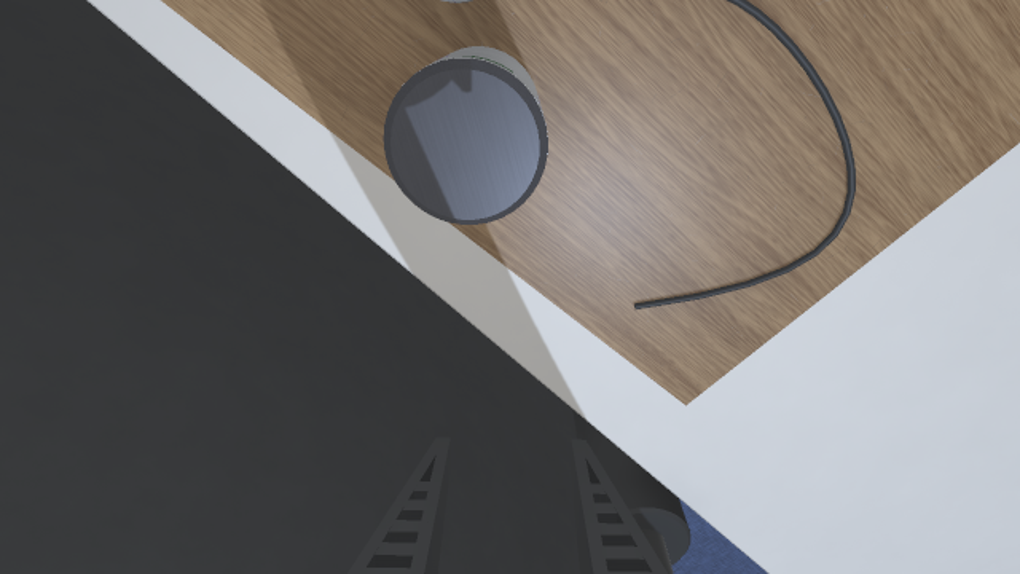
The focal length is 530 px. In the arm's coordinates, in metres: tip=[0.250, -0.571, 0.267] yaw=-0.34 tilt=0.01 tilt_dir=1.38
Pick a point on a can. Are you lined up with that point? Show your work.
Can: pixel (467, 136)
Going straight down, the gripper lands at: (515, 164)
Error right in the image ≈ -0.020 m
Error up in the image ≈ 0.039 m
Image right, in the arm's axes = (cos(yaw), sin(yaw)) = (cos(-0.34), sin(-0.34)) = (0.943, -0.333)
Image up, in the arm's axes = (-sin(yaw), cos(yaw)) = (0.333, 0.943)
Move = error right · image right + error up · image up = -0.020 · (0.943, -0.333) + 0.039 · (0.333, 0.943) = (-0.006, 0.043) m
New position = tip + move = (0.250, -0.571) + (-0.006, 0.043) = (0.244, -0.528) m
Distance to move = √((-0.006)² + 0.043²) = 0.043 m
Lined up (within 0.02 m)? 0.043 ≥ 0.02, so no
